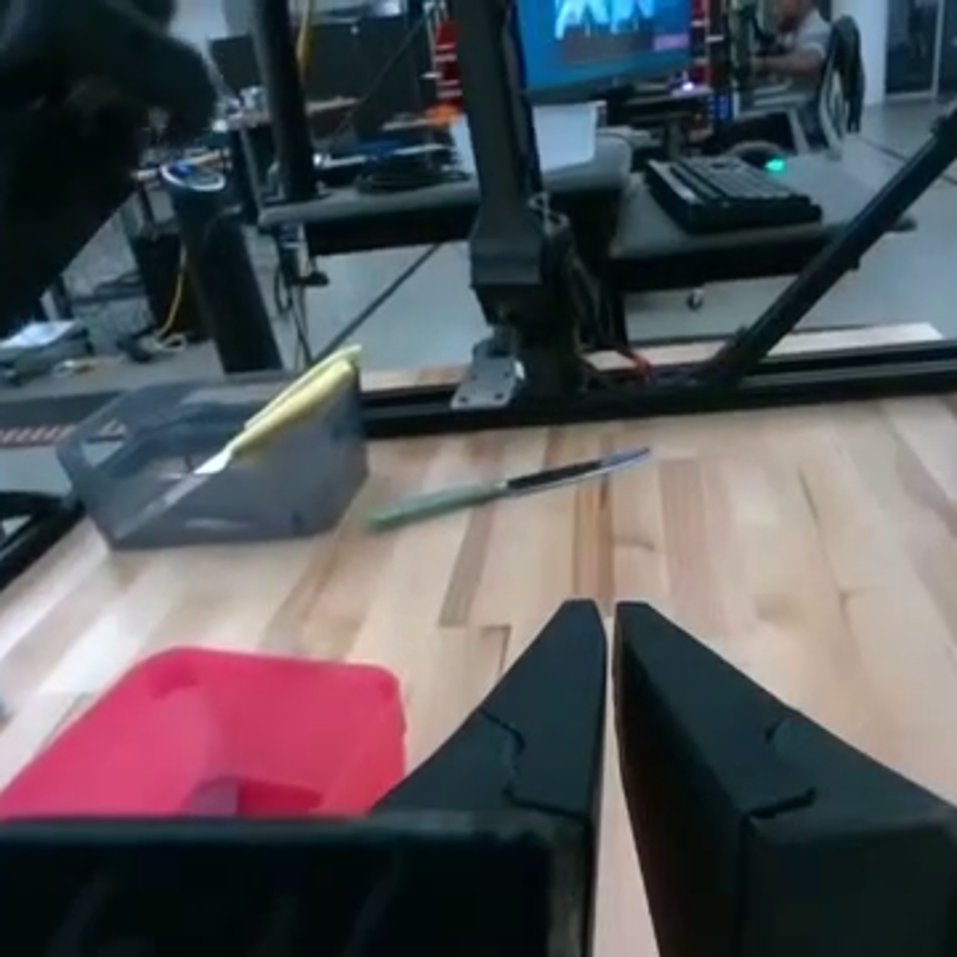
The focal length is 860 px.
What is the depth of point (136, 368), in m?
4.28
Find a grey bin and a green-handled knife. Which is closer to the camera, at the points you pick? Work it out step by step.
Grey bin: pixel (134, 450), depth ~ 68.7 cm
Green-handled knife: pixel (463, 495), depth ~ 61.5 cm
Comparison: 61.5 < 68.7
Closer: green-handled knife
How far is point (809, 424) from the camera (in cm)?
66.5
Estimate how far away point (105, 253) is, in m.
5.07
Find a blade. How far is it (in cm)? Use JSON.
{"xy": [618, 461], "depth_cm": 64.3}
